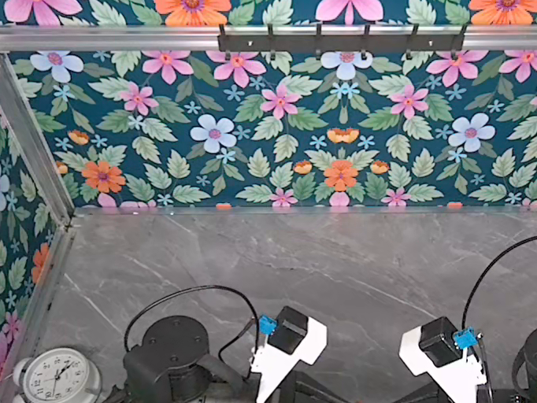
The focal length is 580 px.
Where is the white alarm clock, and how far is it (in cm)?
(55, 384), 92.8 cm
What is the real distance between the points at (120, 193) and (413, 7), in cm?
69.9
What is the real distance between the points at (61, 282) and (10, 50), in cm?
42.9
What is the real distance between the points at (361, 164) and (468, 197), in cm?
25.0
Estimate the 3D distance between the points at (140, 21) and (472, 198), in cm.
74.2
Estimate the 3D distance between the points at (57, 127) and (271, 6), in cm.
48.3
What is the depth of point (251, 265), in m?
1.143
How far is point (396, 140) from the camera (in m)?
1.140
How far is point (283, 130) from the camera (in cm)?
112.0
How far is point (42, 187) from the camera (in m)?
1.187
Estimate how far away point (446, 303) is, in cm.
108.7
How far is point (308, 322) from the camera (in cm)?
52.8
